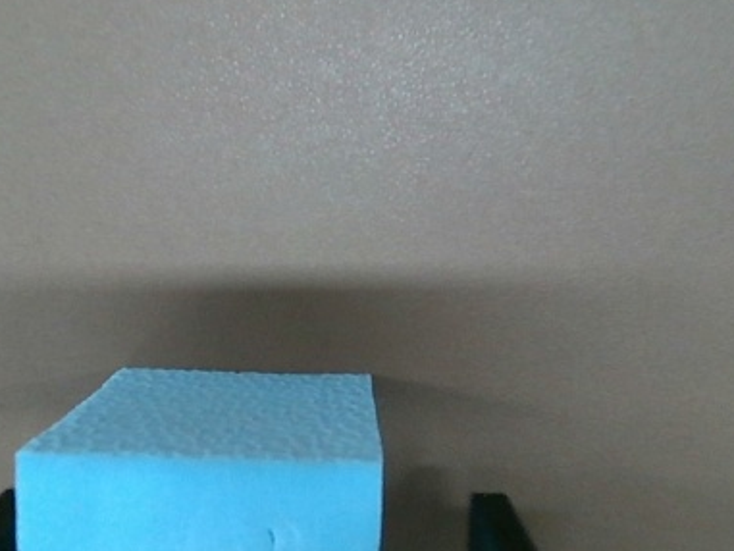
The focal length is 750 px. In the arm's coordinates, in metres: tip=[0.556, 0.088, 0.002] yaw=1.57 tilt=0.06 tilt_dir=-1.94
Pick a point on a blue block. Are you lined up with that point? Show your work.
Blue block: at (203, 499)
Spot straight below the gripper: (257, 510)
Gap right in the image ≈ -0.001 m
Gap up in the image ≈ 0.024 m
Image right, in the arm's axes = (cos(yaw), sin(yaw)) = (cos(1.57), sin(1.57)) = (0.001, 1.000)
Image up, in the arm's axes = (-sin(yaw), cos(yaw)) = (-1.000, 0.001)
Move = gap right × image right + gap up × image up = -0.001 × (0.001, 1.000) + 0.024 × (-1.000, 0.001) = (-0.024, -0.001) m
Goal = tip + move = (0.556, 0.088) + (-0.024, -0.001) = (0.532, 0.087) m
Length of the move = √((-0.024)² + (-0.001)²) = 0.024 m
Lined up (within 0.02 m)? 0.024 ≥ 0.02, so no
